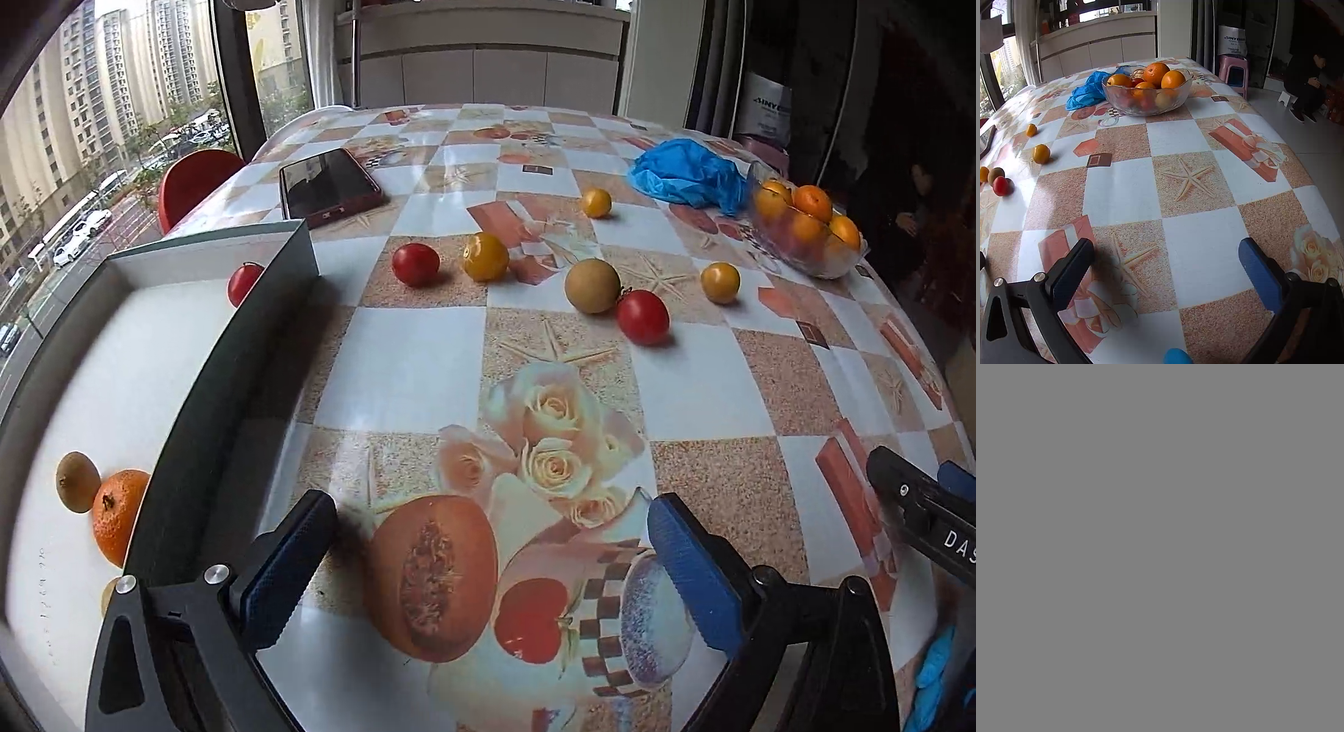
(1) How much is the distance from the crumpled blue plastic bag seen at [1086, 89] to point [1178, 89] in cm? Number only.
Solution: 16.3
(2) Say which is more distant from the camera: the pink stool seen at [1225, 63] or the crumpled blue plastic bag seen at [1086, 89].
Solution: pink stool
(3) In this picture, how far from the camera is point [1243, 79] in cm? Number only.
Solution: 134.3
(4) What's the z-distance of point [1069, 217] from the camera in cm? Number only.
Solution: 12.4
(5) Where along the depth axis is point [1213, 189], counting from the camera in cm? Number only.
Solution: 13.9
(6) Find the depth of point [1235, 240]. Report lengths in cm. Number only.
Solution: 11.0
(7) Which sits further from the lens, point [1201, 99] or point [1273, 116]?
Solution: point [1273, 116]
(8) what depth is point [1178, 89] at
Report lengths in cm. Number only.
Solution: 18.4
